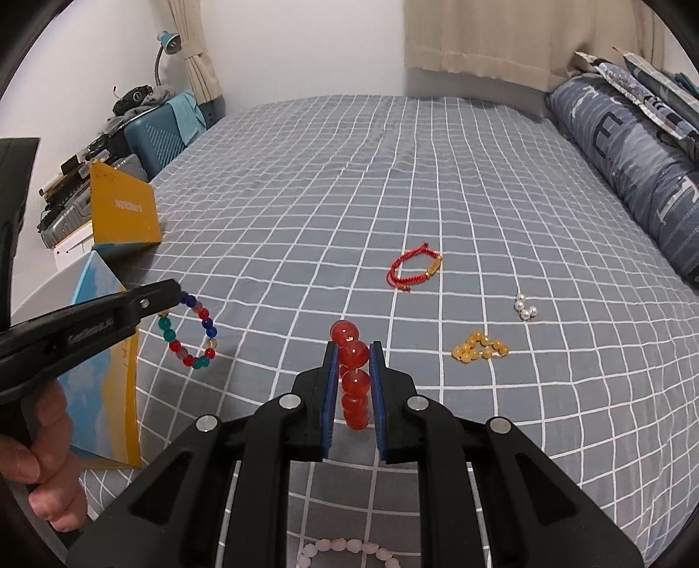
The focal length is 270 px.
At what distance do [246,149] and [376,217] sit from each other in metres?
0.571

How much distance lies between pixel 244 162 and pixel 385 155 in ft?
1.257

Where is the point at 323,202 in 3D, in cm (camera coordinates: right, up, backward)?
(-5.8, 14.4, -45.1)

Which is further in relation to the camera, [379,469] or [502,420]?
[379,469]

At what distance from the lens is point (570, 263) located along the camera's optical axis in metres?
0.309

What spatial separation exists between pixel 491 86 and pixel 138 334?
1258 millimetres

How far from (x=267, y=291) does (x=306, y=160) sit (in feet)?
1.391

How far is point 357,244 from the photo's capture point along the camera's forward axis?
1.185 ft

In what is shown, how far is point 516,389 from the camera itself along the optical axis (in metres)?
0.203

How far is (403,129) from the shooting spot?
0.699 m

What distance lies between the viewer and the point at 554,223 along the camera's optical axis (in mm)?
384

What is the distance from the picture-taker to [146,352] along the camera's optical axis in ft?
0.822

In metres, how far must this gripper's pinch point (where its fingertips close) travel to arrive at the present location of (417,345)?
0.133

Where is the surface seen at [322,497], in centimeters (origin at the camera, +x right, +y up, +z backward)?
(-2.7, -16.6, -16.1)

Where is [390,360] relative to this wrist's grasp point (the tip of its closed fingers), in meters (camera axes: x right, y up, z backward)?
(0.029, -0.033, -0.110)

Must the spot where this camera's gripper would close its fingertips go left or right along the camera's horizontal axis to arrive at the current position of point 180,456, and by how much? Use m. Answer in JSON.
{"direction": "left", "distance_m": 0.046}

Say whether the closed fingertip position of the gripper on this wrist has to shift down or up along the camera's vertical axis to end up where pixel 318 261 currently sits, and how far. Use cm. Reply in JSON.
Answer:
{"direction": "up", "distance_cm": 6.6}

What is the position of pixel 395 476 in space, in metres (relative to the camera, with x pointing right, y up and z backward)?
(0.030, -0.149, -0.169)

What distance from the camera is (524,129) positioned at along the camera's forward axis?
67.0cm

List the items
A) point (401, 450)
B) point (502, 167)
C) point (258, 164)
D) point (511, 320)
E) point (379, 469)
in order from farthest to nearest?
point (258, 164)
point (502, 167)
point (511, 320)
point (379, 469)
point (401, 450)

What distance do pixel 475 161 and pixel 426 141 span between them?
0.511 feet

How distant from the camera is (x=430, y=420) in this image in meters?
0.066

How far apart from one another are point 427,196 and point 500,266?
7.76 inches

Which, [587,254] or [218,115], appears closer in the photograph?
[587,254]

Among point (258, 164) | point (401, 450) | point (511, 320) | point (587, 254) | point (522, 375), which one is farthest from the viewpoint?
point (258, 164)

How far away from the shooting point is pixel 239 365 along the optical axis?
0.797ft

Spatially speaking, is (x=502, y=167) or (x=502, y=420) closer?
(x=502, y=420)
